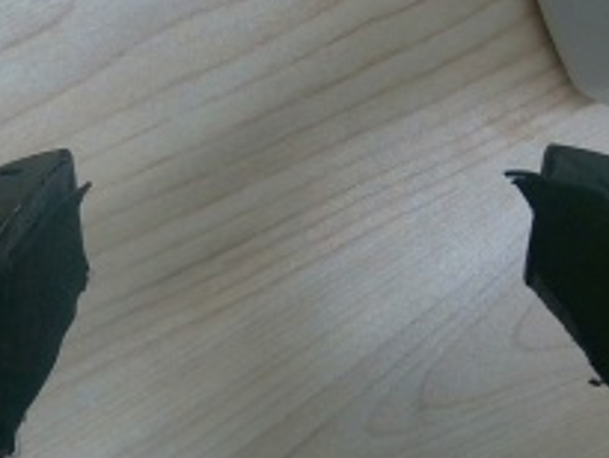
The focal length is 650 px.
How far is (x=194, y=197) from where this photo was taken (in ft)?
0.532

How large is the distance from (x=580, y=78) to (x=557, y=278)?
0.082 meters

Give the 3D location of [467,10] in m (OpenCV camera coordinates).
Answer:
(0.042, -0.057, 0.169)

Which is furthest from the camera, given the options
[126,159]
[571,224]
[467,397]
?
[467,397]

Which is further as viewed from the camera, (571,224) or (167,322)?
(167,322)

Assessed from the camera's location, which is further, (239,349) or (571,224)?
(239,349)

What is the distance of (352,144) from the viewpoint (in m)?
0.167

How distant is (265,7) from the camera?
0.160 meters

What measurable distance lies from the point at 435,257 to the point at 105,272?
0.086m

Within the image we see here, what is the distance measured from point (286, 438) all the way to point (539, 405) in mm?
70

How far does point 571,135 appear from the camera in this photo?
17.7 cm

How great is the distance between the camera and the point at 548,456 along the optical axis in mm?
184

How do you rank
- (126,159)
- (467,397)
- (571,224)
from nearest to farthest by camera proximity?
(571,224) < (126,159) < (467,397)

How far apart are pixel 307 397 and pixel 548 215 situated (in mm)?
92

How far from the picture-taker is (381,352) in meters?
0.174

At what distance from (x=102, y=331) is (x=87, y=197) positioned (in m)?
0.034

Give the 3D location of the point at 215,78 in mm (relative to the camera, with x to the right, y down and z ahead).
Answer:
(-23, -38, 160)

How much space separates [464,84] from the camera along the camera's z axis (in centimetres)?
17.0

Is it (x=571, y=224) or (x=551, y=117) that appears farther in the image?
(x=551, y=117)

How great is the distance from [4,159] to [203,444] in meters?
0.089

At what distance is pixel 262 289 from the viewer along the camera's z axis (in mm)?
167

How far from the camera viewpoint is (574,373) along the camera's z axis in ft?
0.602

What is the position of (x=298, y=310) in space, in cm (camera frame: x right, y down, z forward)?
(-0.2, 2.1, 16.9)
